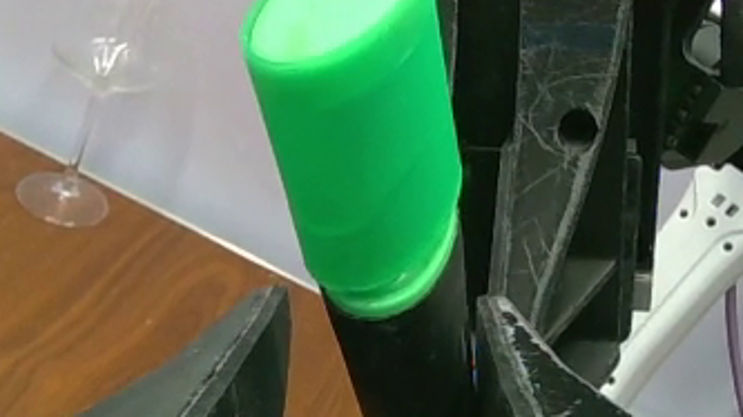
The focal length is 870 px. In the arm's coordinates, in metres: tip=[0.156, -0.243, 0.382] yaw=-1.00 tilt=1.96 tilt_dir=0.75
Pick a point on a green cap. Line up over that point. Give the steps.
Green cap: at (340, 34)
Going straight down, the gripper lands: below the picture
Gap right in the picture ≈ -0.025 m
Gap up in the picture ≈ -0.042 m, after correcting for the viewing angle (in raw pixels, the point is above the landing spot)
Picture right, in the arm's axes = (cos(yaw), sin(yaw)) = (cos(-1.00), sin(-1.00)) = (0.540, -0.841)
Picture up, in the arm's axes = (-sin(yaw), cos(yaw)) = (0.841, 0.540)
Move = gap right × picture right + gap up × picture up = -0.025 × (0.540, -0.841) + (-0.042) × (0.841, 0.540) = (-0.049, -0.002) m
New position = tip + move = (0.156, -0.243) + (-0.049, -0.002) = (0.107, -0.245) m
Distance to move = √((-0.049)² + (-0.002)²) = 0.049 m
Lined up already (within 0.02 m)? 0.049 ≥ 0.02, so no
